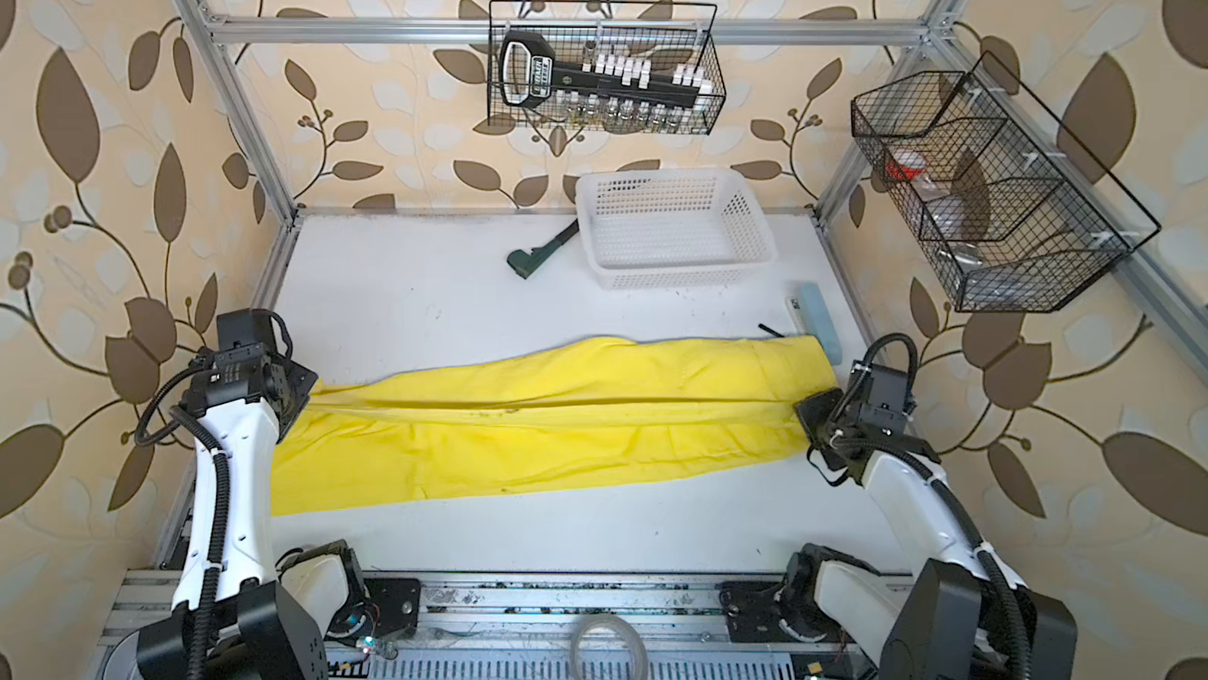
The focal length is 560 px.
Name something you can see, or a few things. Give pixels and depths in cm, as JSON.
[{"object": "dark green pipe wrench", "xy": [523, 262], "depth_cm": 113.1}, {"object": "black tool in basket", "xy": [531, 73], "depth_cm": 86.6}, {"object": "white plastic laundry basket", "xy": [670, 228], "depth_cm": 120.7}, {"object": "red item in basket", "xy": [892, 168], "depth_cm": 83.6}, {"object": "clear tape roll", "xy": [640, 657], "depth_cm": 68.6}]
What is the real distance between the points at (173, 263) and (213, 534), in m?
0.581
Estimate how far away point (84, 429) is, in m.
0.698
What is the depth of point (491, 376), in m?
0.972
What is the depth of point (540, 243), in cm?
116.1
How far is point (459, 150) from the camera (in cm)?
115.2
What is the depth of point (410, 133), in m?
1.111
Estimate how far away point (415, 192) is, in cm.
123.1
